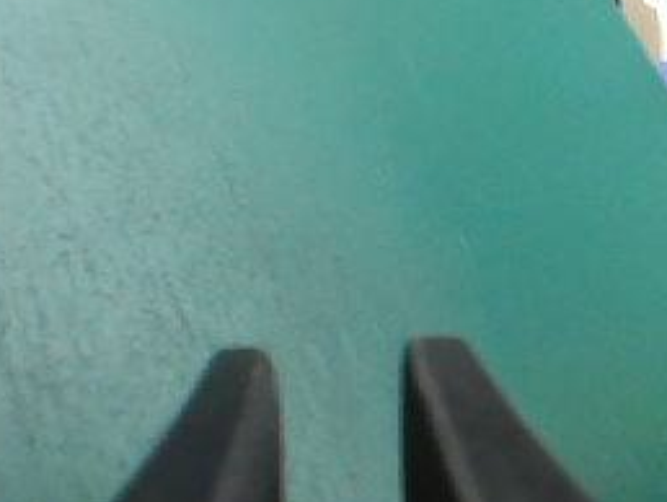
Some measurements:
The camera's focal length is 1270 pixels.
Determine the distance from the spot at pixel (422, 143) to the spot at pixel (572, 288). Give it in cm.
Approx. 11.1 centimetres.
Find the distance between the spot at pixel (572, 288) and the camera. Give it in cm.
Approx. 64.2 centimetres.
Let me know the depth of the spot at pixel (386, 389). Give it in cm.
Approx. 49.2 centimetres.
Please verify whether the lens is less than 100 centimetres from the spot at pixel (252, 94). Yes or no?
Yes.
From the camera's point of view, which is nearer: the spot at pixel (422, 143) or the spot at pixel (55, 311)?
The spot at pixel (55, 311).
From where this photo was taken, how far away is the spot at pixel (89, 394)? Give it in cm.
Approx. 38.7 centimetres.
